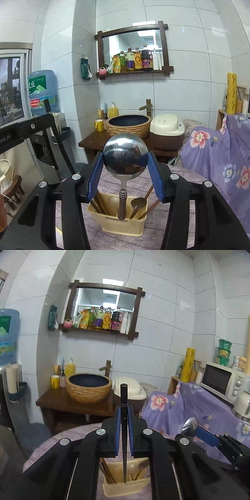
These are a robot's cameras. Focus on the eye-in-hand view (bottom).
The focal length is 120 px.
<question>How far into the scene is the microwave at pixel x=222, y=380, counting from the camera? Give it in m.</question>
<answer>0.711 m.</answer>
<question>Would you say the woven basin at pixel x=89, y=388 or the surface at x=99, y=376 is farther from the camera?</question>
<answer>The surface at x=99, y=376.</answer>
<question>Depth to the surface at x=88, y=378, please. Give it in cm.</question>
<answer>106.5 cm.</answer>
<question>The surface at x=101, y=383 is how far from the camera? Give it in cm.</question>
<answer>103.2 cm.</answer>
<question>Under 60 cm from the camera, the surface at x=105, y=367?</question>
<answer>No.</answer>
